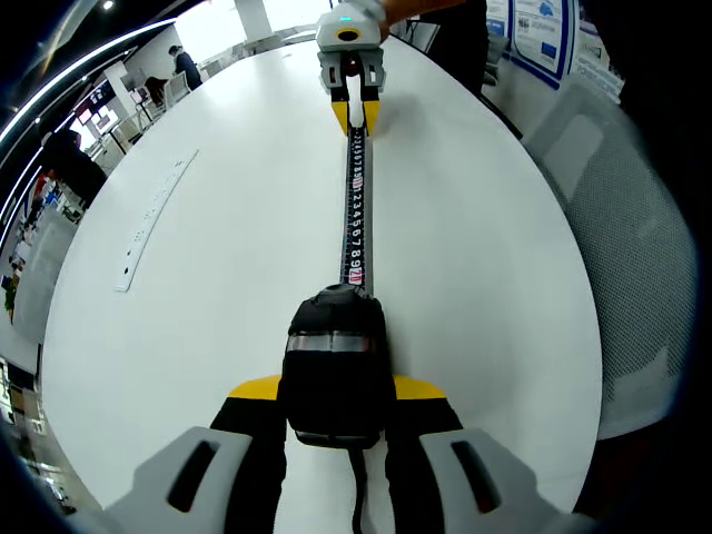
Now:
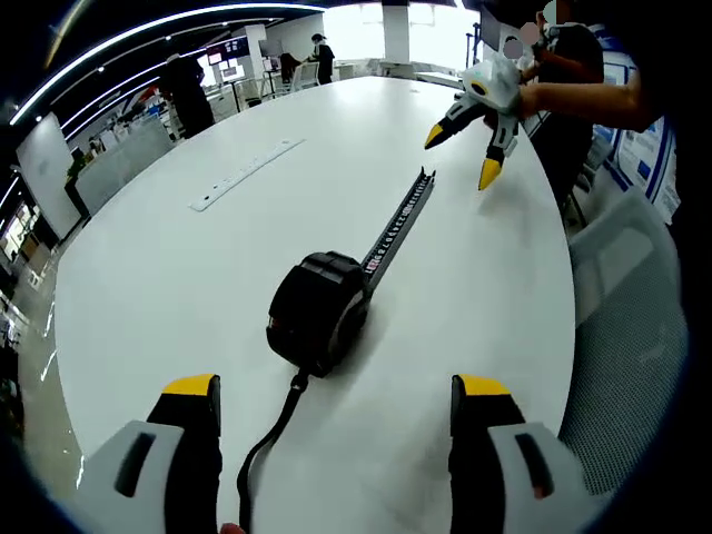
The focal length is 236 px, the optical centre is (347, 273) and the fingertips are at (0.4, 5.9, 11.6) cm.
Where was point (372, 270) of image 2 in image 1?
[359, 285]
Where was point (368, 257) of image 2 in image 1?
[344, 269]
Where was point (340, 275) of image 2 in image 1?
[357, 333]
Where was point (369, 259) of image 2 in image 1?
[347, 271]
